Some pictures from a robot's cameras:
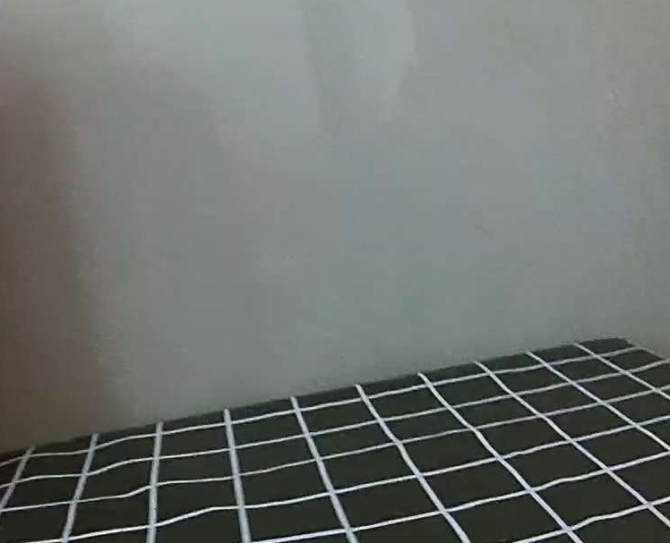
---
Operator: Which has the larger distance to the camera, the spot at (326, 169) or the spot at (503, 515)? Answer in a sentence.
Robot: The spot at (326, 169), it's more distant.
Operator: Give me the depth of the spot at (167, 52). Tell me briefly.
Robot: Roughly 0.448 m.
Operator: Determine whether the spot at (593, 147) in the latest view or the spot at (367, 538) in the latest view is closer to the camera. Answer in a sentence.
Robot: The spot at (367, 538) in the latest view is closest.
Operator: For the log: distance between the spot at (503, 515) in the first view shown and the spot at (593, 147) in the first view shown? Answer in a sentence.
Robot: They're about 0.350 m apart.
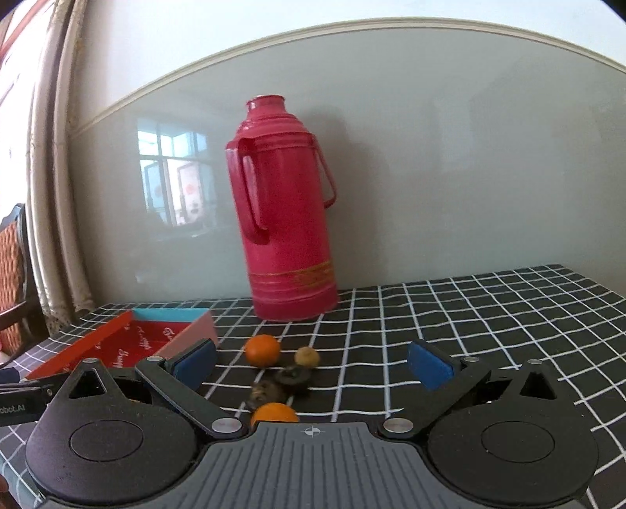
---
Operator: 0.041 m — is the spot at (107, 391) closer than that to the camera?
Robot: no
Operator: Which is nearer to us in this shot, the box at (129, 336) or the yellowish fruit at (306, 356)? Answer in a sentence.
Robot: The nearer one is the yellowish fruit.
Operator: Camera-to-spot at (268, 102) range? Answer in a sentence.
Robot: I'd say 0.417 m.
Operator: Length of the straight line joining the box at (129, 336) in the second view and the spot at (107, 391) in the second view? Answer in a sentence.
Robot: That's roughly 0.428 m.
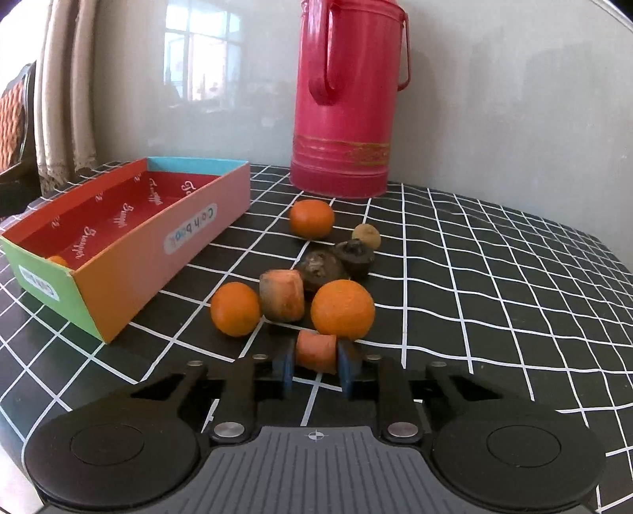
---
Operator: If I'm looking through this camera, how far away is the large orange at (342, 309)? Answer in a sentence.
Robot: That's 0.166 m.
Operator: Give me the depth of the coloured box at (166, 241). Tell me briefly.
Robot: Roughly 0.202 m from the viewpoint.
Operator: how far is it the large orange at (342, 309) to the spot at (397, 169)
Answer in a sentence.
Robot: It comes to 0.404 m.
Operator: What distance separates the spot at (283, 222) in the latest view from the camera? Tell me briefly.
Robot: Looks like 0.319 m.
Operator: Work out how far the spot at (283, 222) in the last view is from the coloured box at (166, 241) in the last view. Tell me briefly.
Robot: 0.144 m
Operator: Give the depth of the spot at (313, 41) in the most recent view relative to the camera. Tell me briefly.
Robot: 0.259 m or so.
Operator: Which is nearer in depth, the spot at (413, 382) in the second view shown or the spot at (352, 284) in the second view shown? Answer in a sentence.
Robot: The spot at (413, 382) in the second view shown is the nearer one.
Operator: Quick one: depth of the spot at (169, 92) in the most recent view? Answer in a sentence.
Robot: The depth is 0.502 m.
